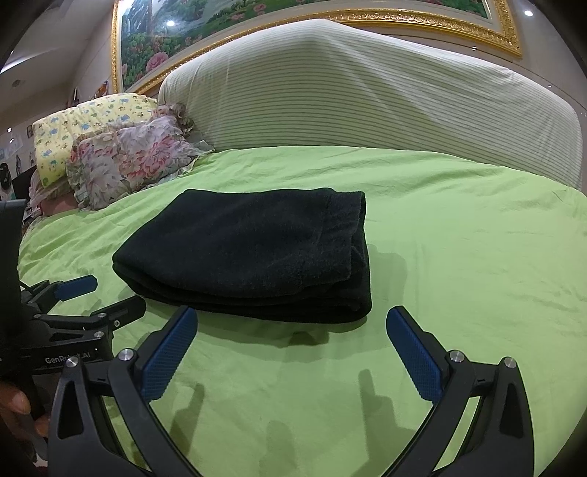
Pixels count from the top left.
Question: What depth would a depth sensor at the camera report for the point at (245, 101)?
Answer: 0.488 m

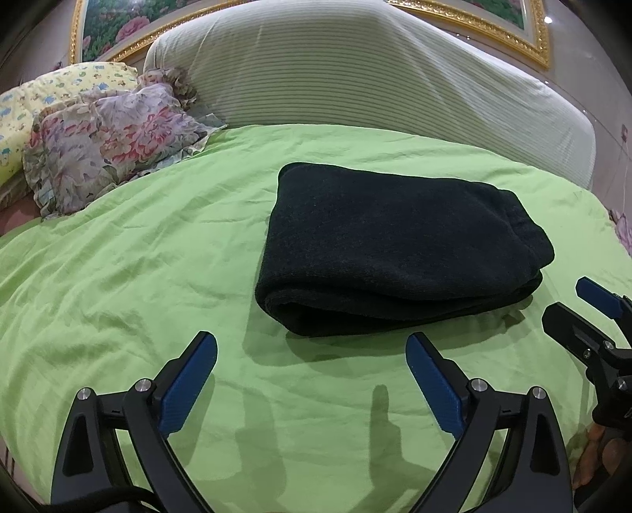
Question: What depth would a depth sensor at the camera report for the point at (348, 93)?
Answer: 0.458 m

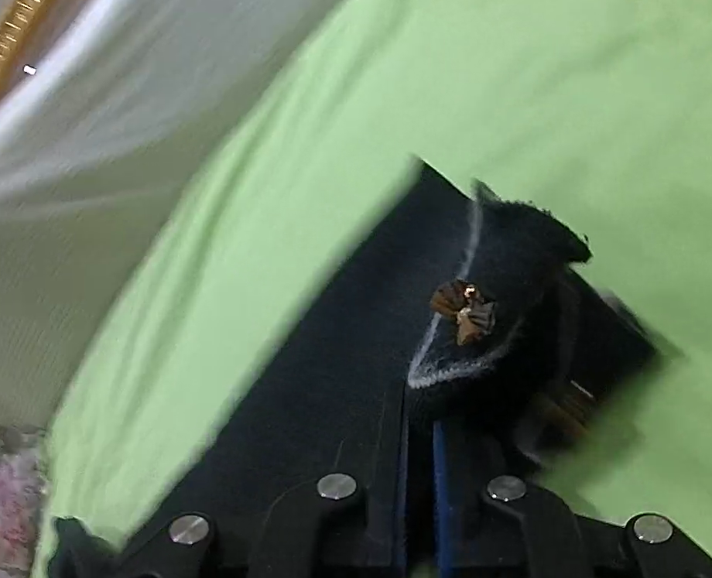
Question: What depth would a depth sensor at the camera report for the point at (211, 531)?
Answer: 0.069 m

